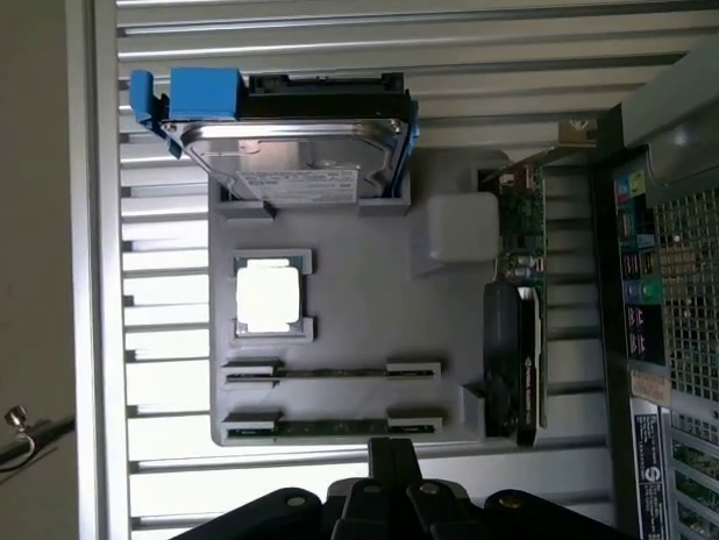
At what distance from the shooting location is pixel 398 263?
1.071 ft

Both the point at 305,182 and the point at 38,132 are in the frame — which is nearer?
the point at 305,182

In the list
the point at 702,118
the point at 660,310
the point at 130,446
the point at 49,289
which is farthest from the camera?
the point at 49,289

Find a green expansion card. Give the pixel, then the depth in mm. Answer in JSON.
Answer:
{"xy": [525, 237], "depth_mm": 262}

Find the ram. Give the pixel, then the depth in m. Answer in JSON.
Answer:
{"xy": [330, 427], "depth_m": 0.309}

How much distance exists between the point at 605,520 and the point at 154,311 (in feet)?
1.176

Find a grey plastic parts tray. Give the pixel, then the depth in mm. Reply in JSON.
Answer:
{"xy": [367, 297], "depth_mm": 324}

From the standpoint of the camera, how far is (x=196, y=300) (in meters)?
0.331

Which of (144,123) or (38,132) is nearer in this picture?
(144,123)

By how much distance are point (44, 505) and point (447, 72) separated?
57.60 inches

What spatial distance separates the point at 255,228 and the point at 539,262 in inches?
7.50

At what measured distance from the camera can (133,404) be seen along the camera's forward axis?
326mm

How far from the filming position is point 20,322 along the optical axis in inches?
47.09

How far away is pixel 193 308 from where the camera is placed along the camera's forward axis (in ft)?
1.084

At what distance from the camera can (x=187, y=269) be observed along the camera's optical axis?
33.2 centimetres

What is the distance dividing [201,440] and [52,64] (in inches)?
52.20

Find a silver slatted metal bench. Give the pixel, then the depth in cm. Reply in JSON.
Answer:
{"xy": [330, 42], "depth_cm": 34.7}

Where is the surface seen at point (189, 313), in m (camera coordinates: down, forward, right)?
(0.032, 0.330, -0.124)

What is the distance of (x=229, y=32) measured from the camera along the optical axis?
0.347m

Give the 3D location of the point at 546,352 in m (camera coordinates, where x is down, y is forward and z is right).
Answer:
(0.045, 0.251, 0.103)

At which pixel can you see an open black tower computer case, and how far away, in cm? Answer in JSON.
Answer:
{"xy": [681, 226], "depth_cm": 26.1}

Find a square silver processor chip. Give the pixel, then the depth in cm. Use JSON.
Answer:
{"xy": [268, 295], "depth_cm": 31.0}

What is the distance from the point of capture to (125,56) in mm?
344
